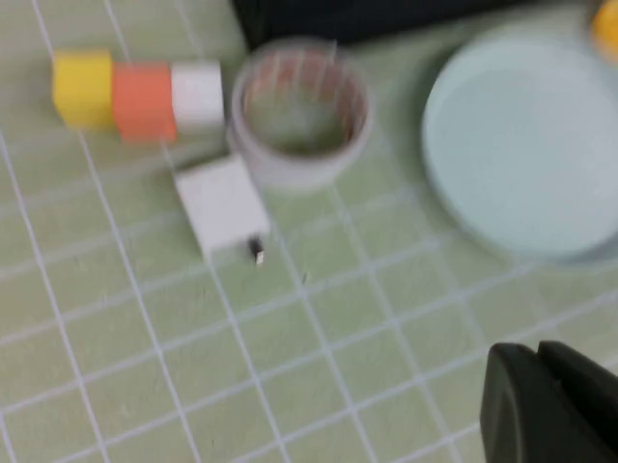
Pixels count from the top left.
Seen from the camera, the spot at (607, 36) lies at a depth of 45.4 cm.
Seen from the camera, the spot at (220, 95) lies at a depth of 39.5 cm.
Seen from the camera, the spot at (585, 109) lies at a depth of 44.8 cm.
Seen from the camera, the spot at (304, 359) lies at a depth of 37.1 cm.
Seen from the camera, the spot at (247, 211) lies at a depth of 37.1 cm.
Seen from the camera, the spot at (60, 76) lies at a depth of 37.9 cm.
